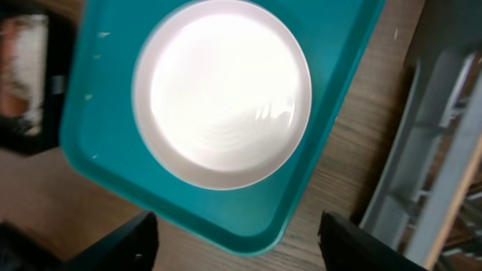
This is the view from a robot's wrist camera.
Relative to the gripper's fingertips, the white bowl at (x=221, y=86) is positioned 0.019 m to the left, 0.010 m up and 0.182 m forward.
